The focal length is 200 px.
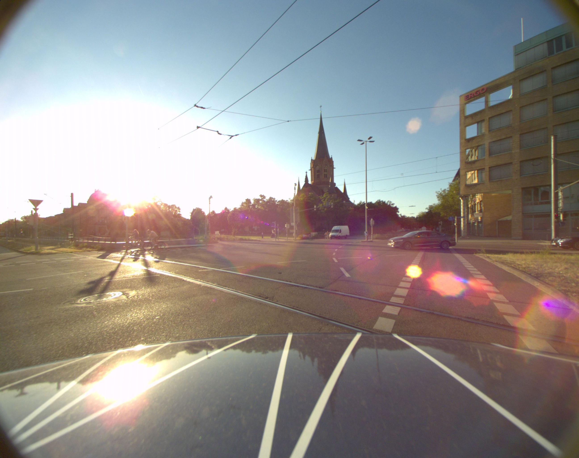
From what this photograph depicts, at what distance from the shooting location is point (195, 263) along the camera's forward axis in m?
10.5

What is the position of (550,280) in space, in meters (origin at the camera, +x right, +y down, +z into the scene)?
(7.50, 1.40, 5.87)

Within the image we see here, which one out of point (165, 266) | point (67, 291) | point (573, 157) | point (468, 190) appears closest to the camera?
point (67, 291)

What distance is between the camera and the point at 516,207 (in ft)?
88.4

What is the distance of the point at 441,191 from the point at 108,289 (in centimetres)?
5243

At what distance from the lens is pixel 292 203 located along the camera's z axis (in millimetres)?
69797

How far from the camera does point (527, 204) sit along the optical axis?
27.8 meters

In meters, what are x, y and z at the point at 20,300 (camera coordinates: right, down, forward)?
(-7.03, 1.78, 5.28)

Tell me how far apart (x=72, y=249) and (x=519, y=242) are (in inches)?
1979

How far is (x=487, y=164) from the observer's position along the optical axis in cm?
2916

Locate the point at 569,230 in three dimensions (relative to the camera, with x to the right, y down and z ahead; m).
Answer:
(33.20, -0.06, 24.18)

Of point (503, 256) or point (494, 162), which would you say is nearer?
point (503, 256)

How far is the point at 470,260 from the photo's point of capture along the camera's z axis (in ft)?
33.5

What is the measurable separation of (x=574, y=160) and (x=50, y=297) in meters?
44.3

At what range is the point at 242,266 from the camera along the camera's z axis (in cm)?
937

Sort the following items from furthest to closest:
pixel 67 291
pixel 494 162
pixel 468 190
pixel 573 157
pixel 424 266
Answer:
1. pixel 468 190
2. pixel 494 162
3. pixel 573 157
4. pixel 424 266
5. pixel 67 291

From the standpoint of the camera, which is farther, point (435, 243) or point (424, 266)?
point (435, 243)

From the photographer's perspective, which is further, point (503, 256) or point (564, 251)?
point (564, 251)

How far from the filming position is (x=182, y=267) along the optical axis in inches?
376

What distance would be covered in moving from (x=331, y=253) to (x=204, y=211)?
48581mm

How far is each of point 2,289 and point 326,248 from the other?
1734cm

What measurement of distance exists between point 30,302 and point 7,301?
817mm

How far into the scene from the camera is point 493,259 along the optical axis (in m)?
9.90
